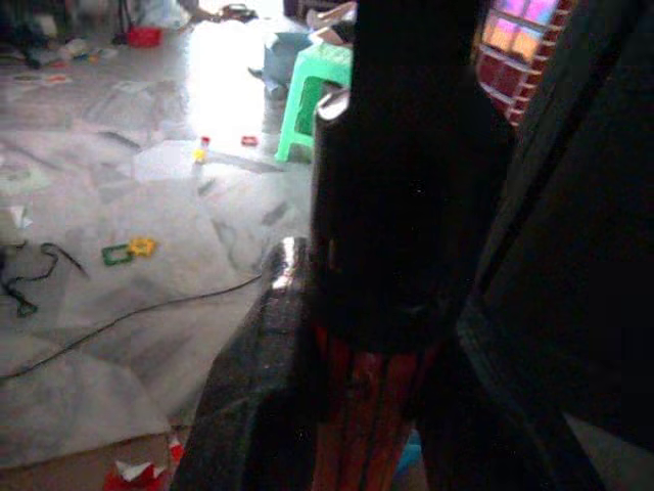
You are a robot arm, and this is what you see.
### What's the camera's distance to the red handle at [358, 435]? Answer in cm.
7.8 centimeters.

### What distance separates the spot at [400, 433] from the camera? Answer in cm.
8.0 centimeters.

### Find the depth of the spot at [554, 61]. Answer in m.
0.571 meters.

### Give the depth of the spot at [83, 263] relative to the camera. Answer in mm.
1107 millimeters.

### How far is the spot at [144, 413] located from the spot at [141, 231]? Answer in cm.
57.6 centimeters.

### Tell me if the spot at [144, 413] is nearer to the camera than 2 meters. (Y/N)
Y.

